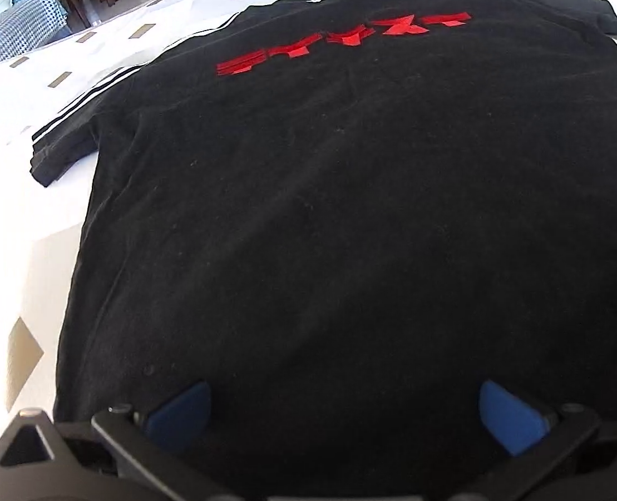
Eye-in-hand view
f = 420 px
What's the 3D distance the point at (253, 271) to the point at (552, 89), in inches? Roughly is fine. 8 inches.
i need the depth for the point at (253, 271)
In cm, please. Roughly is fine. 17 centimeters.
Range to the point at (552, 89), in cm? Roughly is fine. 21 centimeters.
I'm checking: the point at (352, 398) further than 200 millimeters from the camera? No.
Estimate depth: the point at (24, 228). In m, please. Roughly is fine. 0.26 meters.
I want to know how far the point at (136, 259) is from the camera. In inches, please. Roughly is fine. 7 inches.
